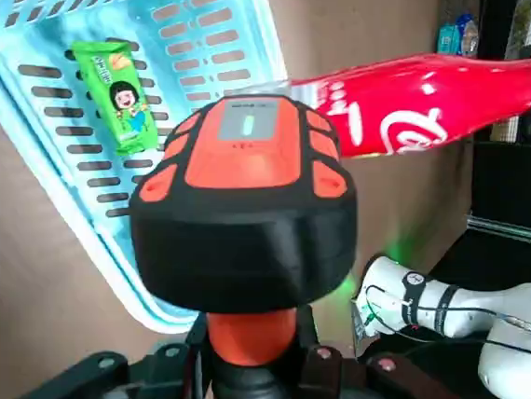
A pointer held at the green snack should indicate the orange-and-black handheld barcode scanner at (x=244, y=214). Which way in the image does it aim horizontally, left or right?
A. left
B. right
B. right

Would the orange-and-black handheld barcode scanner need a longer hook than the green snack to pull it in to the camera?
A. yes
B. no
B. no

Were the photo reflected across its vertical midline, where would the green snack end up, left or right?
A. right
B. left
A. right

